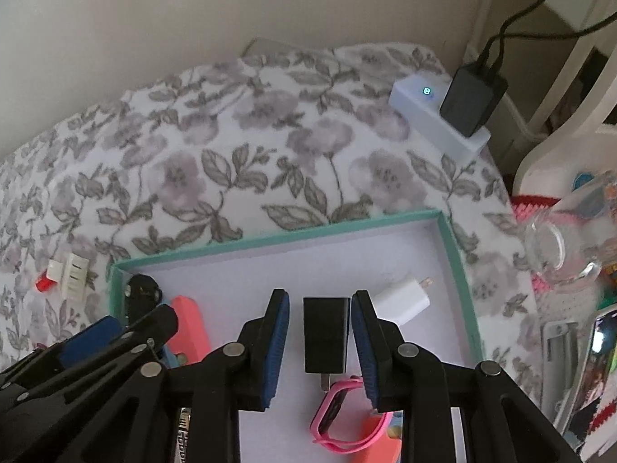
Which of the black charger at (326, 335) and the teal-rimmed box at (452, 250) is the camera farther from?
the teal-rimmed box
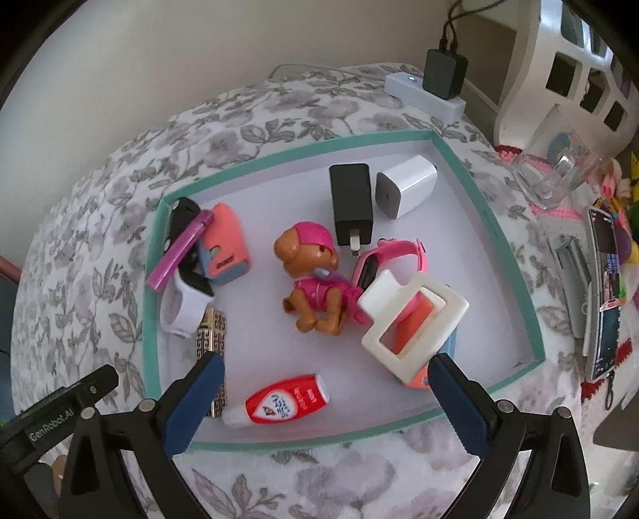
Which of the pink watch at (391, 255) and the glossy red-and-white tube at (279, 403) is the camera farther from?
the pink watch
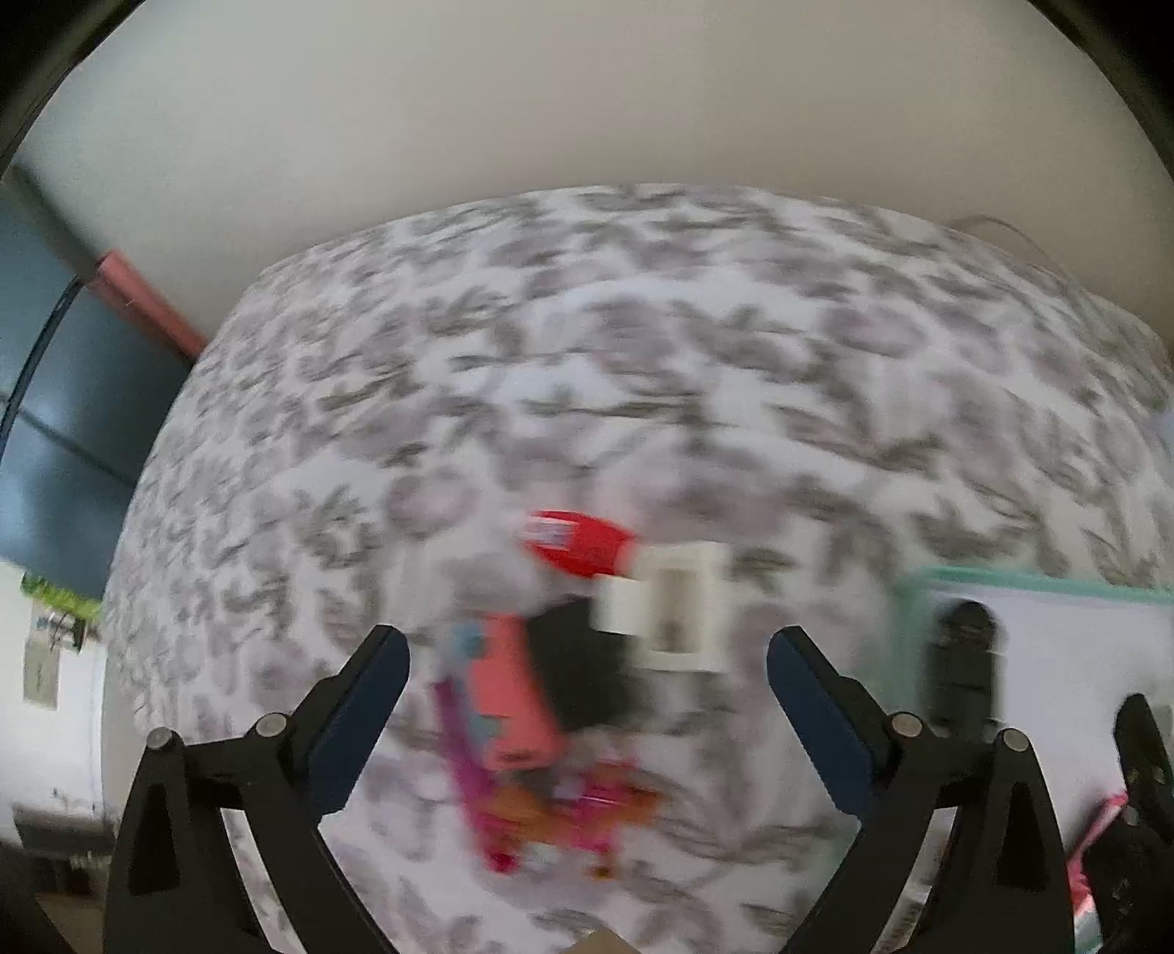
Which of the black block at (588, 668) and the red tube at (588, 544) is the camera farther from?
the red tube
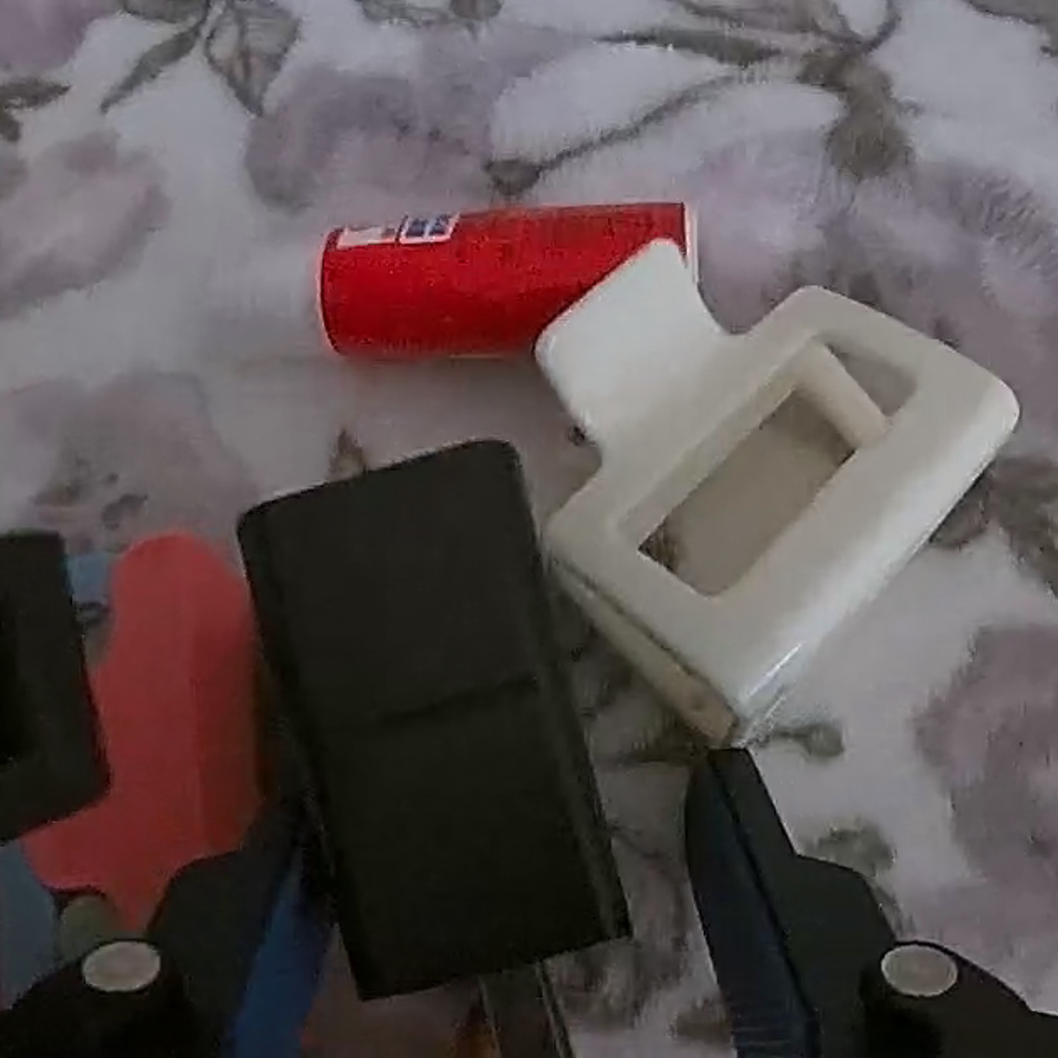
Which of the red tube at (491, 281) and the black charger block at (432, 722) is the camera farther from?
the red tube
